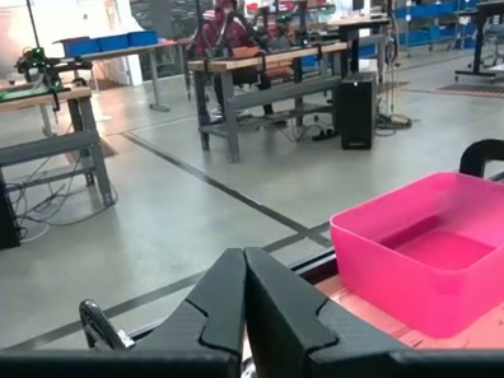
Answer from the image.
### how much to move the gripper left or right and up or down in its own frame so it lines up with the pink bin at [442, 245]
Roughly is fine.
Right by 24cm and down by 14cm.

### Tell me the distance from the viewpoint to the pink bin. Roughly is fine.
44cm.

